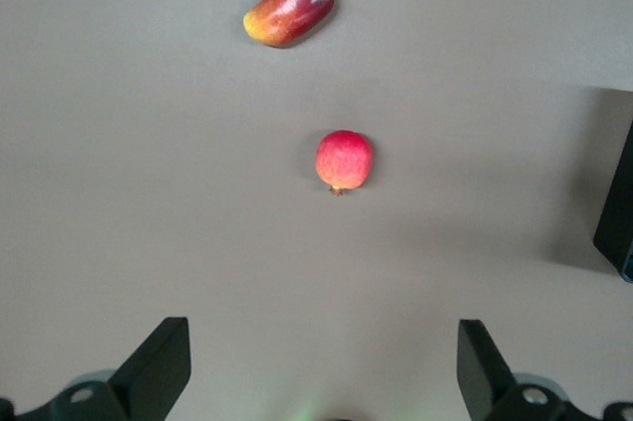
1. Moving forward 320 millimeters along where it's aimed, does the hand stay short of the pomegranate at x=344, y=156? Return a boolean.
true
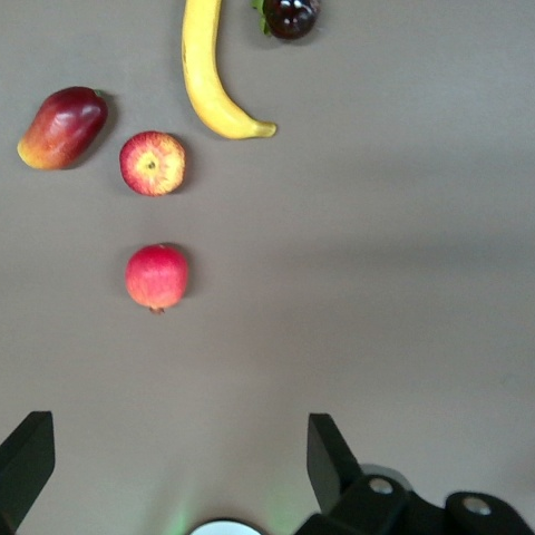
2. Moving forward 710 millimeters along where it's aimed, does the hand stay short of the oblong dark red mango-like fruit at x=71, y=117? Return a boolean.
false
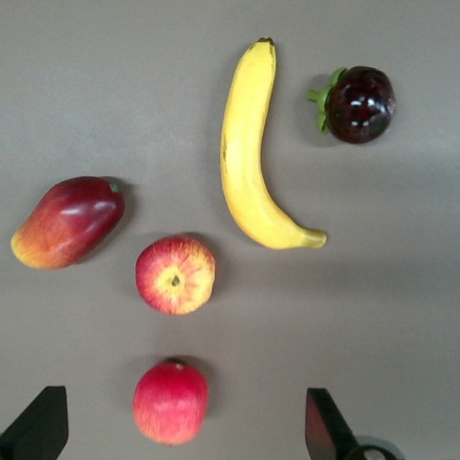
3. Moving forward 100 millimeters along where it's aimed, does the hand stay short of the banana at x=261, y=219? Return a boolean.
true
